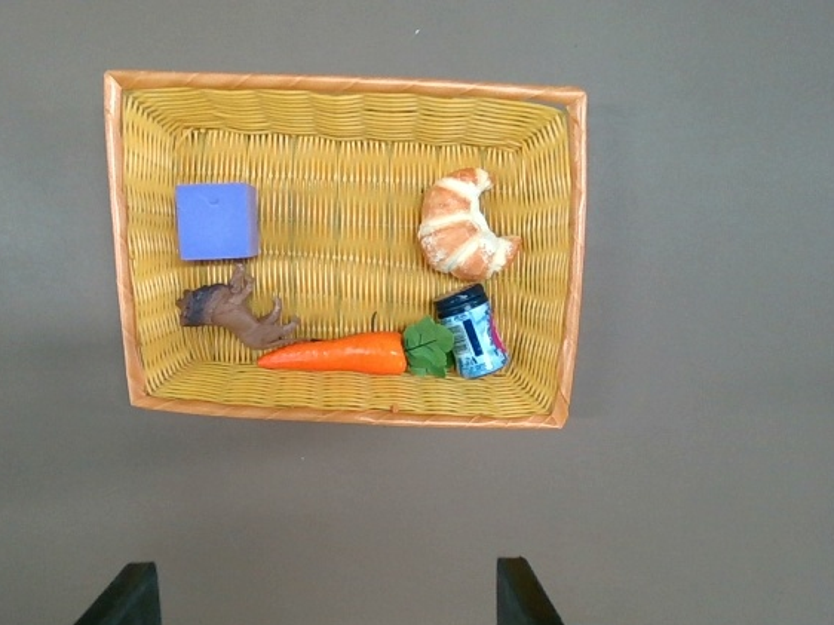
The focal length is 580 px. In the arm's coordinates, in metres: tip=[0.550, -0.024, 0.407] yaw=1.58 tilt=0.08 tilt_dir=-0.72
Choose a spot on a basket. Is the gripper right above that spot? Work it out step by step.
Basket: pixel (340, 155)
Where the gripper would land: (373, 353)
Gap right in the picture ≈ -0.029 m
Gap up in the picture ≈ 0.181 m
Picture right, in the arm's axes = (cos(yaw), sin(yaw)) = (cos(1.58), sin(1.58)) = (-0.009, 1.000)
Picture up, in the arm's axes = (-sin(yaw), cos(yaw)) = (-1.000, -0.009)
Move = gap right * picture right + gap up * picture up = -0.029 * (-0.009, 1.000) + 0.181 * (-1.000, -0.009) = (-0.181, -0.031) m
Goal = tip + move = (0.550, -0.024) + (-0.181, -0.031) = (0.369, -0.055) m
Distance to move = sqrt((-0.181)^2 + (-0.031)^2) = 0.184 m
Lined up (within 0.02 m)? 0.184 >= 0.02, so no
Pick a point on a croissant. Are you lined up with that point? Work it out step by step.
Croissant: pixel (462, 248)
Where the gripper would land: (373, 353)
Gap right in the picture ≈ 0.079 m
Gap up in the picture ≈ 0.094 m
Picture right, in the arm's axes = (cos(yaw), sin(yaw)) = (cos(1.58), sin(1.58)) = (-0.009, 1.000)
Picture up, in the arm's axes = (-sin(yaw), cos(yaw)) = (-1.000, -0.009)
Move = gap right * picture right + gap up * picture up = 0.079 * (-0.009, 1.000) + 0.094 * (-1.000, -0.009) = (-0.095, 0.078) m
Goal = tip + move = (0.550, -0.024) + (-0.095, 0.078) = (0.455, 0.054) m
Distance to move = sqrt((-0.095)^2 + 0.078^2) = 0.123 m
Lined up (within 0.02 m)? 0.123 >= 0.02, so no
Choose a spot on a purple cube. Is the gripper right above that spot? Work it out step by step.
Purple cube: pixel (218, 216)
Where the gripper would land: (373, 353)
Gap right in the picture ≈ -0.128 m
Gap up in the picture ≈ 0.123 m
Picture right, in the arm's axes = (cos(yaw), sin(yaw)) = (cos(1.58), sin(1.58)) = (-0.009, 1.000)
Picture up, in the arm's axes = (-sin(yaw), cos(yaw)) = (-1.000, -0.009)
Move = gap right * picture right + gap up * picture up = -0.128 * (-0.009, 1.000) + 0.123 * (-1.000, -0.009) = (-0.122, -0.129) m
Goal = tip + move = (0.550, -0.024) + (-0.122, -0.129) = (0.428, -0.153) m
Distance to move = sqrt((-0.122)^2 + (-0.129)^2) = 0.178 m
Lined up (within 0.02 m)? 0.178 >= 0.02, so no
